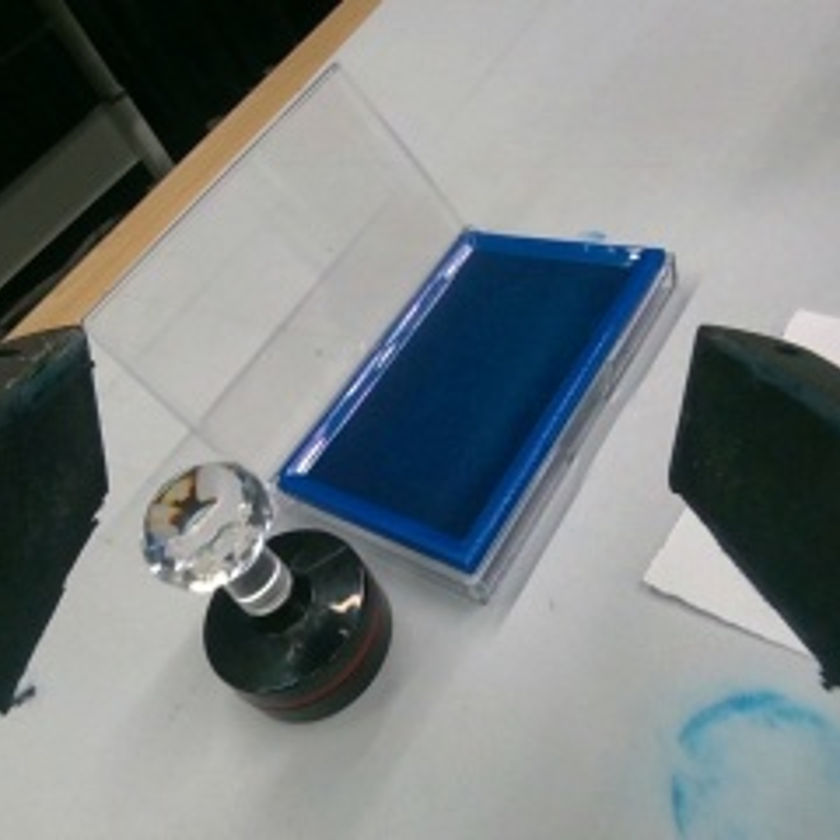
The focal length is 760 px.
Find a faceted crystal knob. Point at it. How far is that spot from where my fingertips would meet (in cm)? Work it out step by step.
Where the fingertips would meet: pixel (384, 387), depth ≈ 10.8 cm
Faceted crystal knob: pixel (208, 516), depth ≈ 18.5 cm
Forward = object depth - fingertip depth = 18.5 - 10.8 = 7.7 cm
Right of the fingertips ≈ -3.9 cm
Down from the fingertips ≈ 2.8 cm
Distance = √(forward² + right² + down²) = √(7.7² + (-3.9)² + 2.8²) = 9.1 cm
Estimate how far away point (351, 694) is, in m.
0.213
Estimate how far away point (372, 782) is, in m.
0.199
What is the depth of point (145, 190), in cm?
185.8
